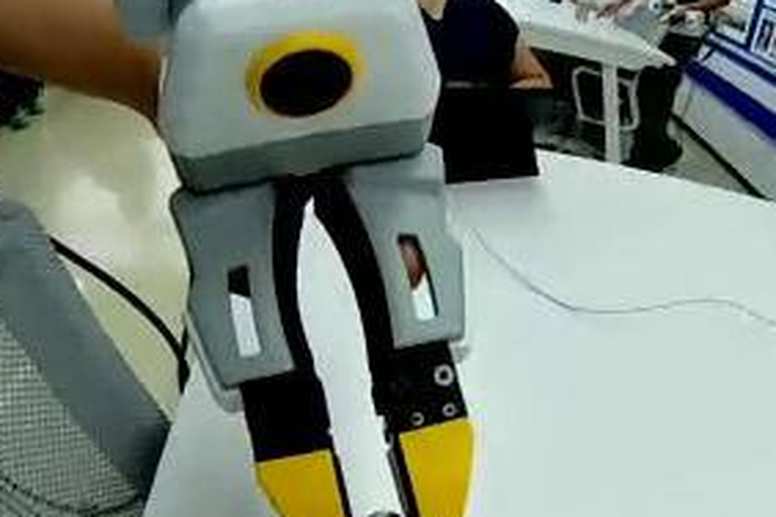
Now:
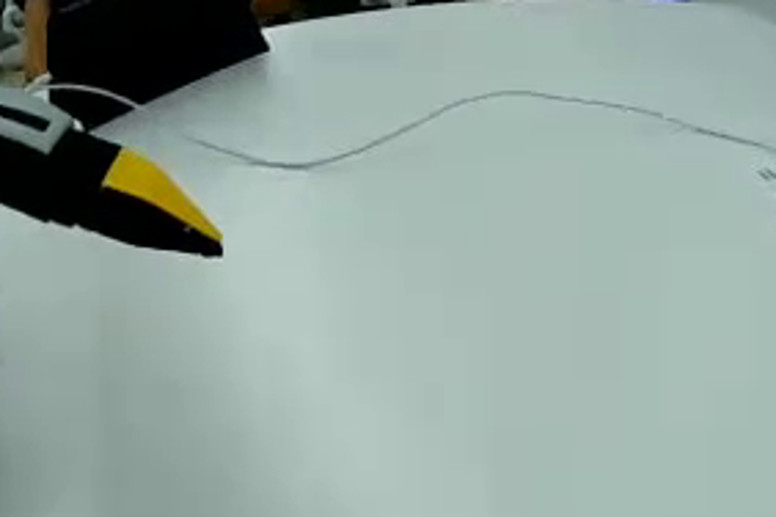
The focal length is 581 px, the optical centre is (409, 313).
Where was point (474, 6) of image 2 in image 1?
[708, 195]
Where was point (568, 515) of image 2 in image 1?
out of view
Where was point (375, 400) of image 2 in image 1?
[602, 504]
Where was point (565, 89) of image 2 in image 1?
[760, 304]
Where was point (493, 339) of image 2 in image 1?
[679, 489]
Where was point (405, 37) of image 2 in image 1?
[654, 210]
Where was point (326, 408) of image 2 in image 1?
[571, 499]
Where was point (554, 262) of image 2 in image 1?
[725, 448]
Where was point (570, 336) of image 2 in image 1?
[724, 503]
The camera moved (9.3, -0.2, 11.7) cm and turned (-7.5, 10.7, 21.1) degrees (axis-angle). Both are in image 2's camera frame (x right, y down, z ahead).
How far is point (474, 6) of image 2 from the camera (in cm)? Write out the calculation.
Match in image 1: (708, 195)
Lens distortion: too large to triangulate
Depth by eye ≈ 66.4 cm
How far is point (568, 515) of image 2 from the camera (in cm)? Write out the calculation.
Match in image 1: out of view, so can't triangulate
Depth by eye ≈ 19.3 cm
